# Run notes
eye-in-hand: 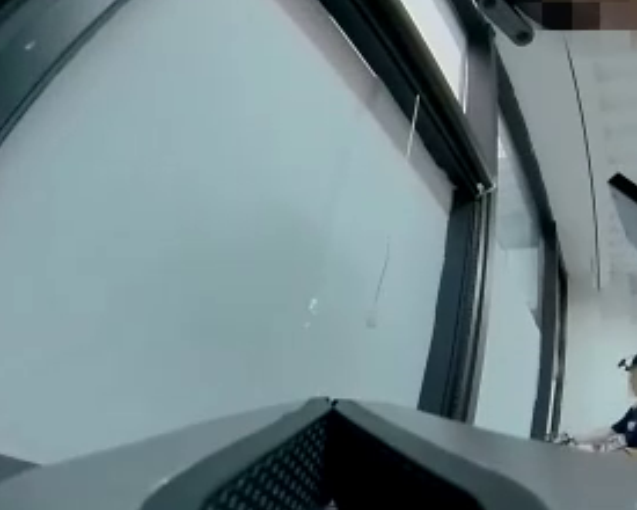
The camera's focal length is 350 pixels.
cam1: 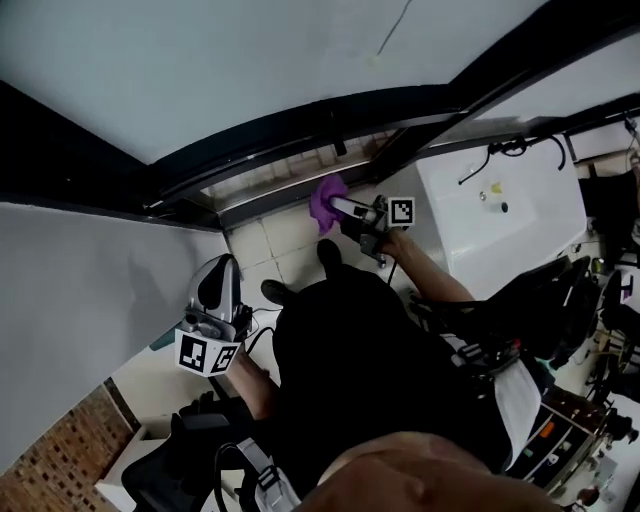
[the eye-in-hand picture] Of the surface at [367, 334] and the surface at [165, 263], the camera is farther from the surface at [367, 334].
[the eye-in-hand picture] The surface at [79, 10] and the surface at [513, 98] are one hundred eighty-one centimetres apart.
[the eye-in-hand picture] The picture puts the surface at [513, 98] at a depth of one hundred forty-eight centimetres.
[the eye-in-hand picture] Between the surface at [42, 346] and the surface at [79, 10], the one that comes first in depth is the surface at [79, 10].
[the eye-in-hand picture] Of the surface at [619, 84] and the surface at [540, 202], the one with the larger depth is the surface at [540, 202].
